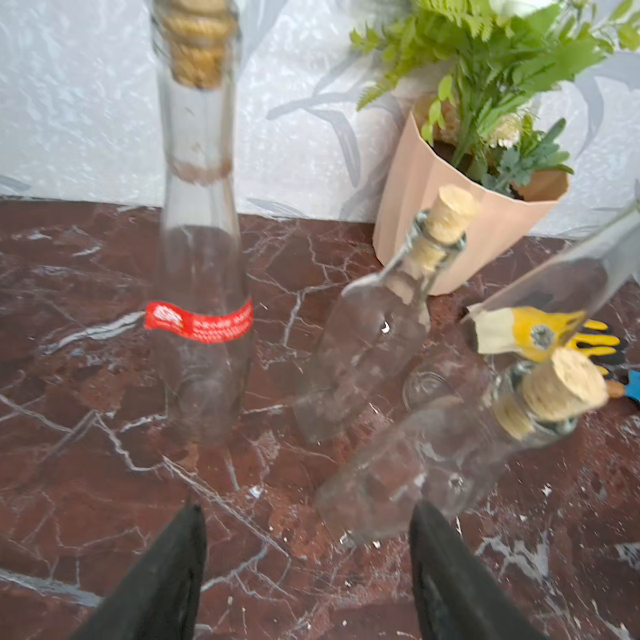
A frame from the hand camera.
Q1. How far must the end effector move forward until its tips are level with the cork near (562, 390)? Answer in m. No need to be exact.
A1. 0.04 metres from the fingertips.

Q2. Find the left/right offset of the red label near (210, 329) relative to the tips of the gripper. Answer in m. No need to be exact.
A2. Estimate: 0.06 metres to the left.

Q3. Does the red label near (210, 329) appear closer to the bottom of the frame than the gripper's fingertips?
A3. No.

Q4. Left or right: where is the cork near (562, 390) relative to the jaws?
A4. I'd say right.

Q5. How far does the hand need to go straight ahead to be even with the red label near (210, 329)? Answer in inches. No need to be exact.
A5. About 5 inches along the axis.

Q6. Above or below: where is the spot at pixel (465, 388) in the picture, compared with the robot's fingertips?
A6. In the picture, the spot at pixel (465, 388) is above the robot's fingertips.

